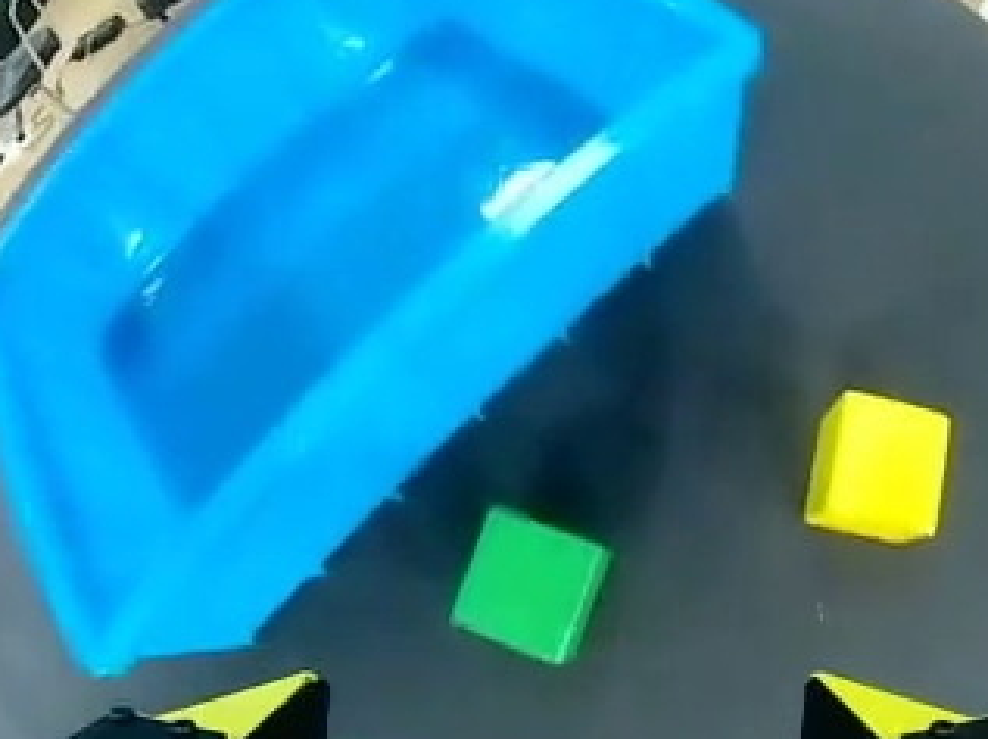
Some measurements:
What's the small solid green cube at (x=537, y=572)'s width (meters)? 0.031
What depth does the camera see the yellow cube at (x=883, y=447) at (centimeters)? 14.4
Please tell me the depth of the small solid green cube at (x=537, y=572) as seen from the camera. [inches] 6.2
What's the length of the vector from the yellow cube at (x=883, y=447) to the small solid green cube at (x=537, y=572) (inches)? 3.4
